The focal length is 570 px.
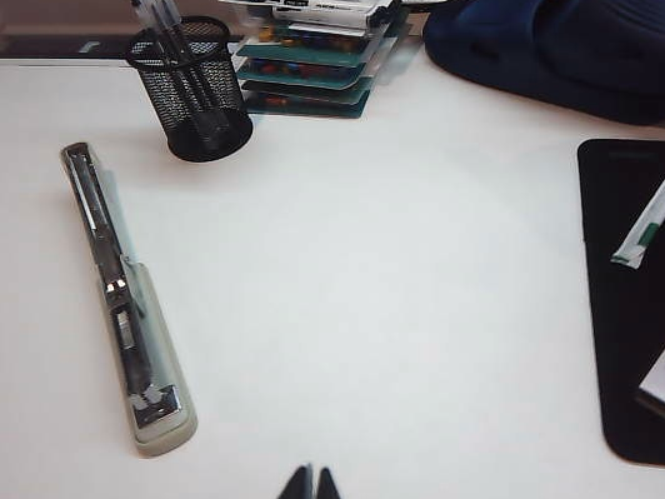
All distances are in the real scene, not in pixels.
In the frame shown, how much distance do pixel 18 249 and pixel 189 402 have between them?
0.783 ft

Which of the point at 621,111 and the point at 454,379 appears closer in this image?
the point at 454,379

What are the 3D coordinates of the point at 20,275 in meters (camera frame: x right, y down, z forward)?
(-0.251, 0.021, 0.476)

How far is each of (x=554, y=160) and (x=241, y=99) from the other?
0.955 ft

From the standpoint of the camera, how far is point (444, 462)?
32.0 cm

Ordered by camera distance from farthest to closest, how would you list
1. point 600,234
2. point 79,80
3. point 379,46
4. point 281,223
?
point 79,80 → point 379,46 → point 281,223 → point 600,234

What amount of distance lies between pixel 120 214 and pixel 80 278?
2.83 inches

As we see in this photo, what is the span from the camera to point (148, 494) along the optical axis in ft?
1.10

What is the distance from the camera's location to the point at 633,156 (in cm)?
46.2

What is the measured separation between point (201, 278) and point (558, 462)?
11.05 inches

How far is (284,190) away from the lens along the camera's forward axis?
1.645ft

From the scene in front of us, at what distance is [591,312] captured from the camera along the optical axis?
37.0 centimetres

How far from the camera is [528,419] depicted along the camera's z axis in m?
0.33

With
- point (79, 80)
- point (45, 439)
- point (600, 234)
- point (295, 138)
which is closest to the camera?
point (45, 439)

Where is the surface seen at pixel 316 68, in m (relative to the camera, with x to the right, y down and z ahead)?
(-0.015, -0.177, 0.563)

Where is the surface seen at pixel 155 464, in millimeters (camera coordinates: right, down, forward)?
(-106, 129, 347)

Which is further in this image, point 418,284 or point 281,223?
point 281,223

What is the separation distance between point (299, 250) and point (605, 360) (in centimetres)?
23.2

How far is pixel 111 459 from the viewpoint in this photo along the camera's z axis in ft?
1.16

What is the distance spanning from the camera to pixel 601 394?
33.0cm

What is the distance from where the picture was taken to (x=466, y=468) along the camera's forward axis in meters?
0.32

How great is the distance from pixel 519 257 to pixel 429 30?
1.004 feet
